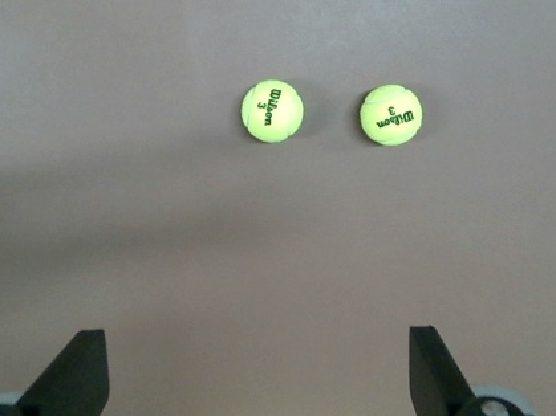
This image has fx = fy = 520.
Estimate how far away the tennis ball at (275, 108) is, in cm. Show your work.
Actual size ~ 6.6 cm
Edge pixels: (246, 128), (297, 94)
Size in pixels = sqrt((297 - 246)**2 + (128 - 94)**2) = 61 px
Depth = focal length * actual size / size in pixels = 520 * 6.6 / 61 = 56.3 cm
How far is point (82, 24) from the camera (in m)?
0.585
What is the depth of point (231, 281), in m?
0.642
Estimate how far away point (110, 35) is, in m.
0.587
